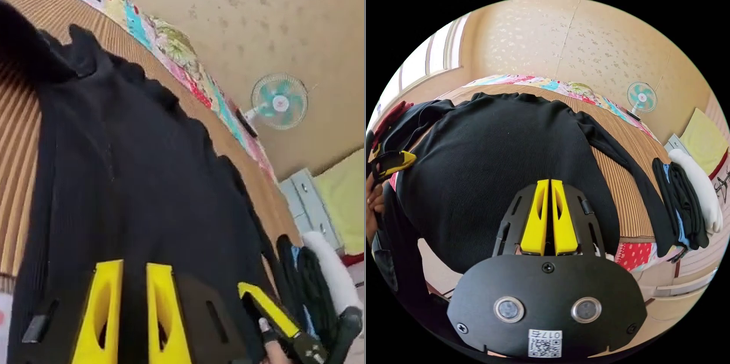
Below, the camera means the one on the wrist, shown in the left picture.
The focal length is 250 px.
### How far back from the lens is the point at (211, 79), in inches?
Close to 83.6in.

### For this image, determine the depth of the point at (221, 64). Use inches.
The camera is 83.6in from the point at (221, 64).

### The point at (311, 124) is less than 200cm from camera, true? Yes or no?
no

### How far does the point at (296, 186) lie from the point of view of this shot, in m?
It's roughly 3.052m from the lens.

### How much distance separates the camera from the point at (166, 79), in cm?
I'd estimate 99.1cm.

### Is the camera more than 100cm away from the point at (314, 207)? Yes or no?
yes

